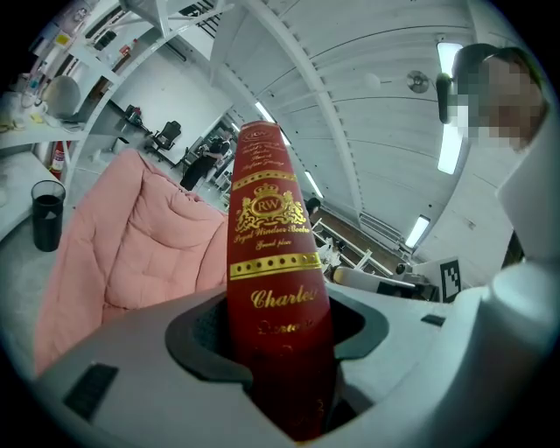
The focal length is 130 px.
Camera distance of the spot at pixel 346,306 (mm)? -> About 67 millimeters
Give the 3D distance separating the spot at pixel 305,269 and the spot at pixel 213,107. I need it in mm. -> About 4994 millimeters
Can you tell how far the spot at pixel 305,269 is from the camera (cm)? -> About 7.6 centimeters
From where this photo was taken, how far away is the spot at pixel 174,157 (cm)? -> About 310.7 centimeters
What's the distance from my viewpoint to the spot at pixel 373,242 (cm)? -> About 365.1 centimeters
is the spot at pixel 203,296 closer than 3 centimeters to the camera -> No
